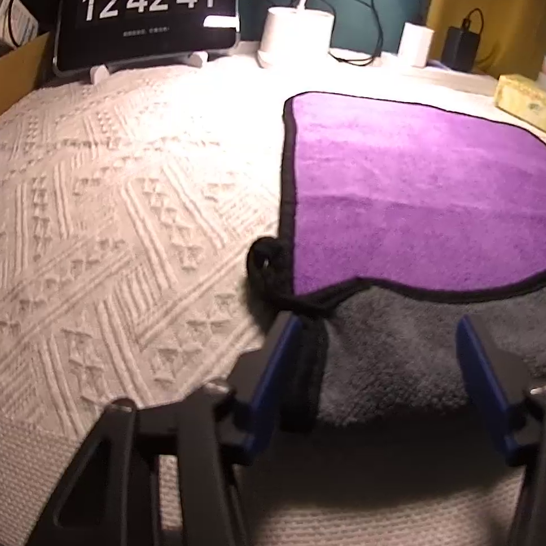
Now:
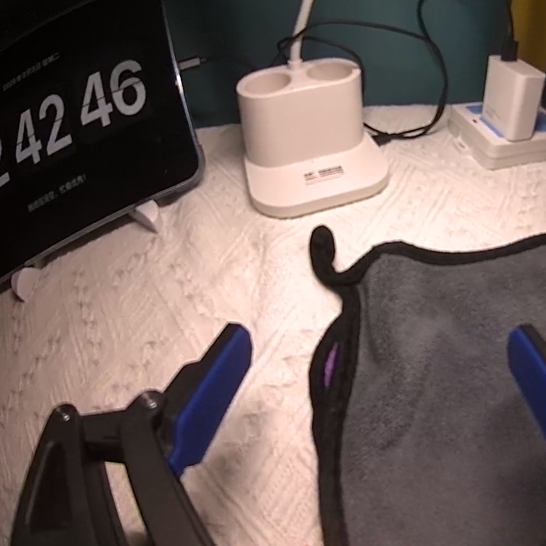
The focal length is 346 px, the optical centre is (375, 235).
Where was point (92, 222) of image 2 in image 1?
[162, 53]
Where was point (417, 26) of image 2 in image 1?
[369, 1]
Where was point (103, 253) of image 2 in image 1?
[164, 70]
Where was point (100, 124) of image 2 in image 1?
[187, 6]
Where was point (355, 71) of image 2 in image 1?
[331, 17]
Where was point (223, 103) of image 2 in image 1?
[248, 26]
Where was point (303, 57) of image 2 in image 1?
[305, 6]
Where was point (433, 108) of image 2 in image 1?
[371, 54]
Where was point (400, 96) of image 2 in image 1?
[352, 43]
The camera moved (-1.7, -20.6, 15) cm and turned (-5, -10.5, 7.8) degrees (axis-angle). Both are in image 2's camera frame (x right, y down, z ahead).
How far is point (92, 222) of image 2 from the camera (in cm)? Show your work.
In image 1: (162, 53)
Lens distortion: too large to triangulate
Depth by eye: about 19.4 cm
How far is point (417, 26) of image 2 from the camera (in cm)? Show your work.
In image 1: (369, 1)
Lens distortion: too large to triangulate
Depth by eye: about 24.8 cm
